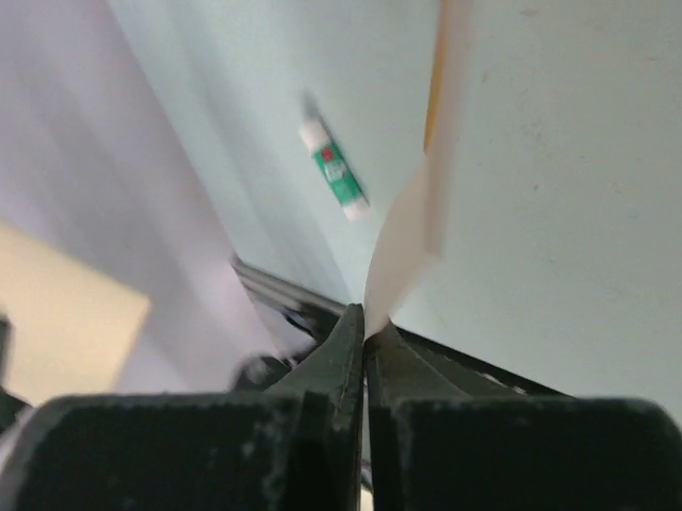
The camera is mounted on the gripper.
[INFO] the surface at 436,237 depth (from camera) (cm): 32
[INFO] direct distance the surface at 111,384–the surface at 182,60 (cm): 35
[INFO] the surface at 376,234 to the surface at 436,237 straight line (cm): 7
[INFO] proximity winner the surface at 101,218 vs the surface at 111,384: surface at 111,384
